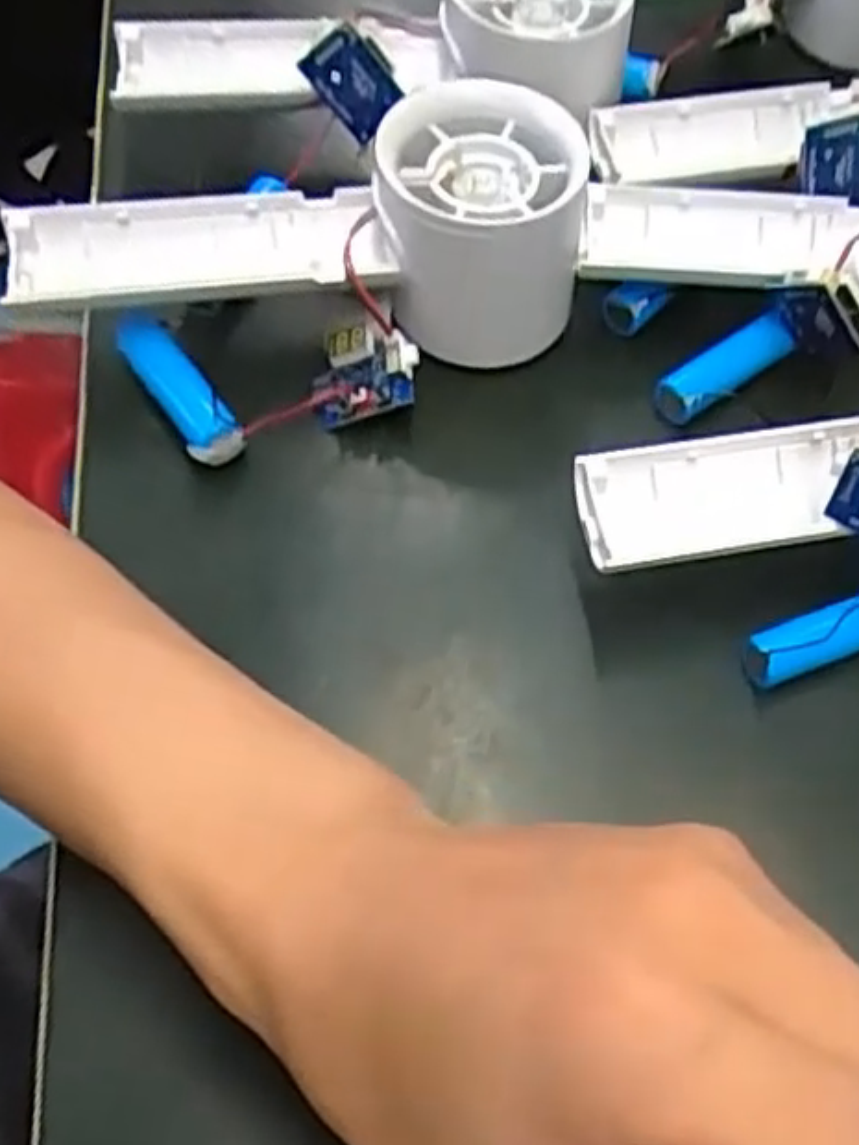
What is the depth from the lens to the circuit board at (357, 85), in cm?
34.2
